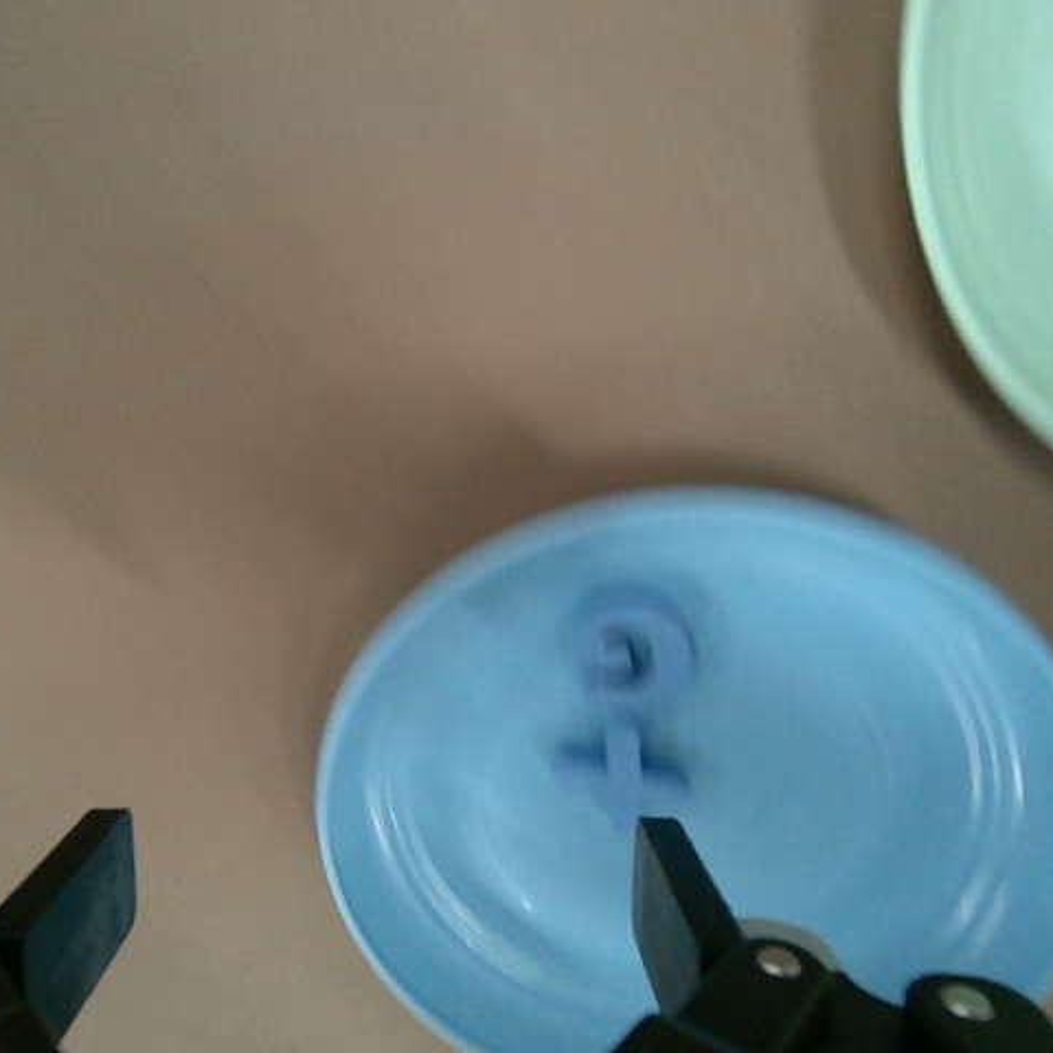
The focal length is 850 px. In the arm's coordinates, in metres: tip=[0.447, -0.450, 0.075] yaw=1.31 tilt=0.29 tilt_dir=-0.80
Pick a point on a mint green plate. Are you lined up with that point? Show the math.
Mint green plate: pixel (1014, 86)
Spot straight below the gripper: (439, 681)
Error right in the image ≈ 0.118 m
Error up in the image ≈ 0.139 m
Image right, in the arm's axes = (cos(yaw), sin(yaw)) = (cos(1.31), sin(1.31)) = (0.258, 0.966)
Image up, in the arm's axes = (-sin(yaw), cos(yaw)) = (-0.966, 0.258)
Move = error right × image right + error up × image up = 0.118 × (0.258, 0.966) + 0.139 × (-0.966, 0.258) = (-0.104, 0.150) m
New position = tip + move = (0.447, -0.450) + (-0.104, 0.150) = (0.343, -0.300) m
Distance to move = √((-0.104)² + 0.150²) = 0.183 m
Lined up (within 0.02 m)? 0.183 ≥ 0.02, so no
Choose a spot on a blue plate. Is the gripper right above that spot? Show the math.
Blue plate: pixel (878, 740)
Spot straight below the gripper: (439, 681)
Error right in the image ≈ 0.115 m
Error up in the image ≈ -0.013 m
Image right, in the arm's axes = (cos(yaw), sin(yaw)) = (cos(1.31), sin(1.31)) = (0.258, 0.966)
Image up, in the arm's axes = (-sin(yaw), cos(yaw)) = (-0.966, 0.258)
Move = error right × image right + error up × image up = 0.115 × (0.258, 0.966) + (-0.013) × (-0.966, 0.258) = (0.042, 0.108) m
New position = tip + move = (0.447, -0.450) + (0.042, 0.108) = (0.489, -0.342) m
Distance to move = √(0.042² + 0.108²) = 0.116 m
Lined up (within 0.02 m)? 0.116 ≥ 0.02, so no
